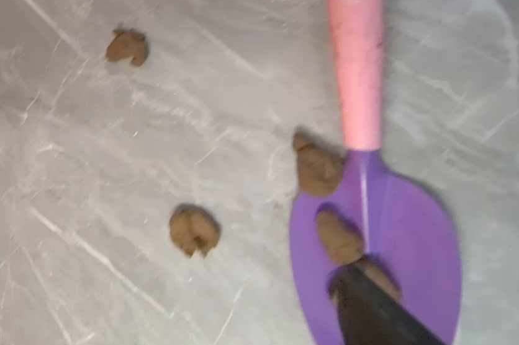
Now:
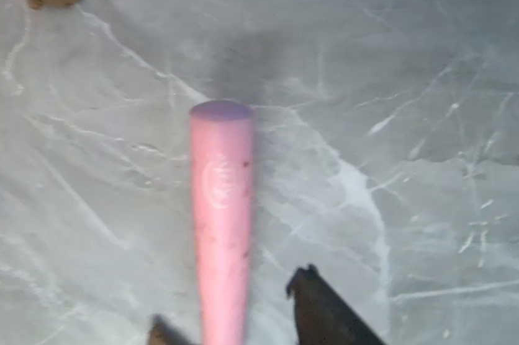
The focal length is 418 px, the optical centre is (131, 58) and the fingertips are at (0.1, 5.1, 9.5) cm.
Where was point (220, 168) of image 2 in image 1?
out of view
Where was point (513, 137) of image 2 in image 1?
out of view
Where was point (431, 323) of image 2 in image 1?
out of view
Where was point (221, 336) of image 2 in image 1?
[360, 116]
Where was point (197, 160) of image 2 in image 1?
out of view
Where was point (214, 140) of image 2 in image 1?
out of view
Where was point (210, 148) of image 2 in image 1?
out of view
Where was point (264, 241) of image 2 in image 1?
[395, 53]
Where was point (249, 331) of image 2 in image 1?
[386, 123]
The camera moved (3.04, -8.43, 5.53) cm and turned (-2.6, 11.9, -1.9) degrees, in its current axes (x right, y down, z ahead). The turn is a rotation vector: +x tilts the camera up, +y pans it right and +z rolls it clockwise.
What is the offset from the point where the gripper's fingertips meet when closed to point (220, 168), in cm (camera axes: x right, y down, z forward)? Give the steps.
Match in image 1: out of view, so can't triangulate
Depth by eye ≈ 16.0 cm
Right of the camera ≈ 3.4 cm
Down from the camera ≈ 4.0 cm
From the fingertips = (right, down, depth) − fingertips = (3.4, 4.0, 16.0) − (0.1, 5.1, 9.5) = (3.3, -1.1, 6.5) cm
Between the fingers? no
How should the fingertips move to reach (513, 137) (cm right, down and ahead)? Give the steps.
Match in image 1: out of view, so can't triangulate
Depth by eye ≈ 16.4 cm
Right of the camera ≈ 15.0 cm
Down from the camera ≈ 2.9 cm
From the fingertips = (right, down, depth) − fingertips = (15.0, 2.9, 16.4) − (0.1, 5.1, 9.5) = (14.9, -2.2, 6.9) cm
Between the fingers? no
